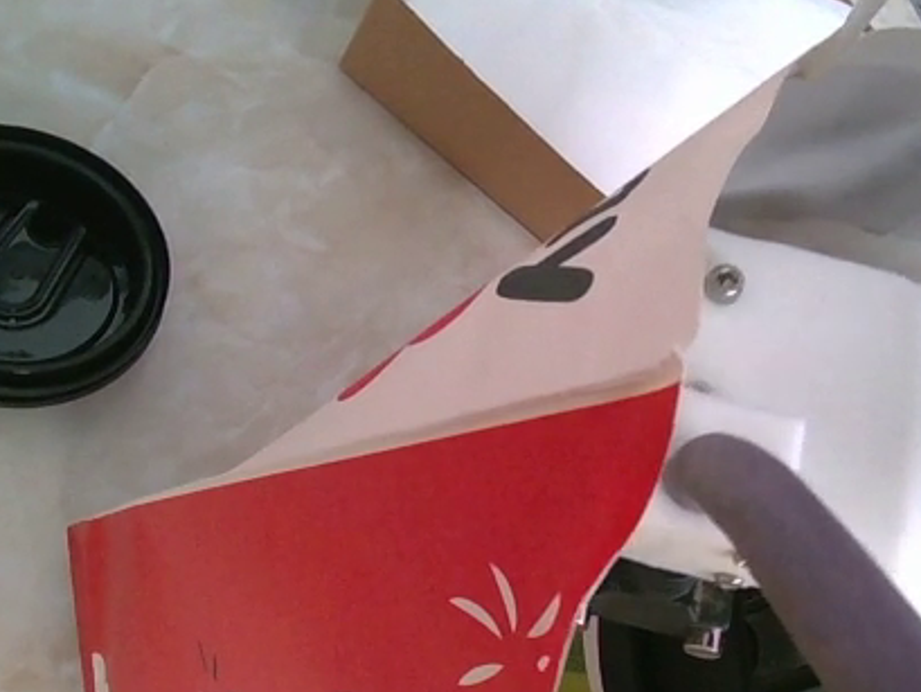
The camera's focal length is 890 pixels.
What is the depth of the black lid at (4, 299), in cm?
29.2
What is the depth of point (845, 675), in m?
0.067
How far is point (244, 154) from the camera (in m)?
0.354
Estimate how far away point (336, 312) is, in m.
0.360
